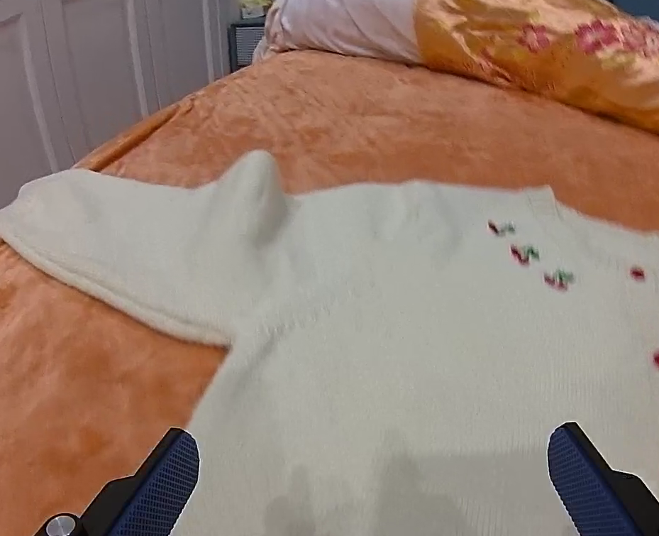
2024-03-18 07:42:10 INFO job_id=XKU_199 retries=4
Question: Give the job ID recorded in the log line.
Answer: XKU_199

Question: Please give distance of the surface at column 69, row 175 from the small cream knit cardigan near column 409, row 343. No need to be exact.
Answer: The distance is about 37 cm.

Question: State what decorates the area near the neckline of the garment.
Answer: Small red and green cherry-like motifs

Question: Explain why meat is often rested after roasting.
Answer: Resting lets the juices settle back through the meat, so less is lost when it is carved.

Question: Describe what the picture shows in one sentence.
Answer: A cream knitted top with small red and green decorations lies spread out on an orange bed cover, with two gripper fingers at the bottom edge.

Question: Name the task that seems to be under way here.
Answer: Handling or folding a sweater

